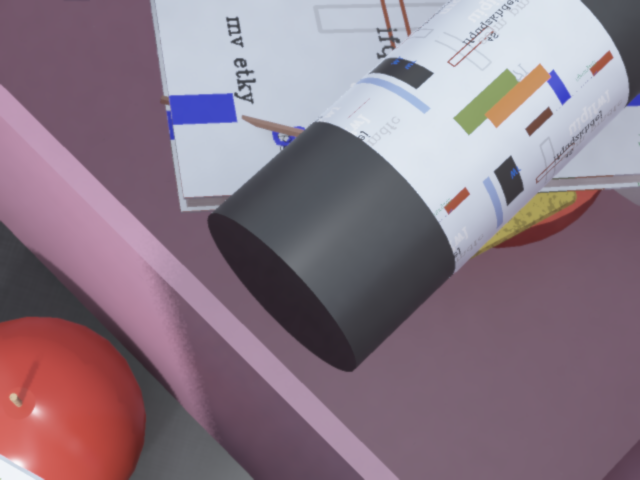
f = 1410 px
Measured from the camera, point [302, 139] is 15.6 inches away.
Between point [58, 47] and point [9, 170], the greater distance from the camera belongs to point [58, 47].
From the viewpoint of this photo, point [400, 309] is 15.3 inches away.
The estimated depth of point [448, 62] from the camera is 15.5 inches.
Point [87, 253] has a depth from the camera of 17.1 inches.
